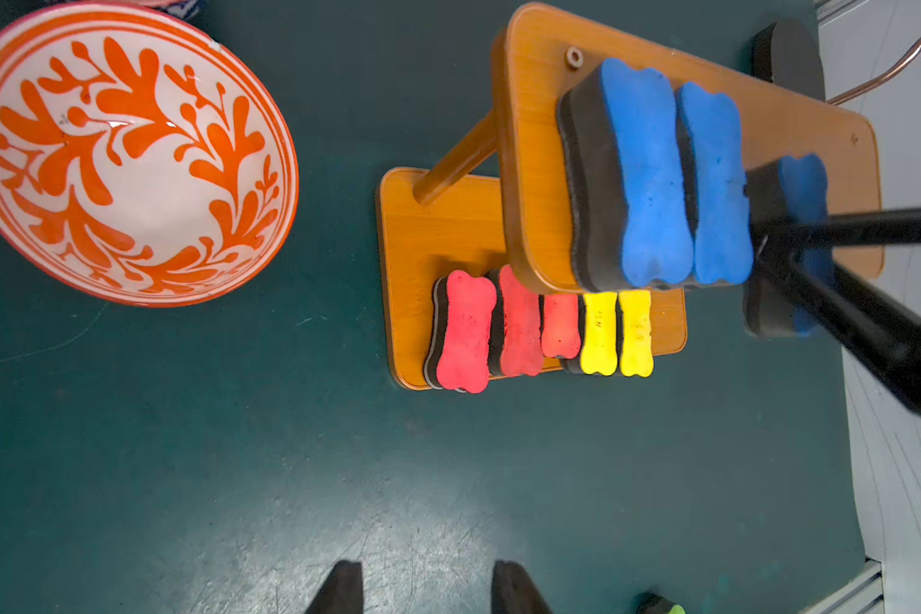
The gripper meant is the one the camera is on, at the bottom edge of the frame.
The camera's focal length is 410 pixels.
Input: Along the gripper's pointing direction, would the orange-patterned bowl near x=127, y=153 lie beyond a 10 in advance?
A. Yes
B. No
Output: B
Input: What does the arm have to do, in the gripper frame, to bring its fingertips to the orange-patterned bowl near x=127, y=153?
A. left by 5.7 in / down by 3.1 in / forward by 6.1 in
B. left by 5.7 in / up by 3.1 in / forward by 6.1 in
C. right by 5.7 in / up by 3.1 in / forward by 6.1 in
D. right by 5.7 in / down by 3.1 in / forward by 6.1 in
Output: B
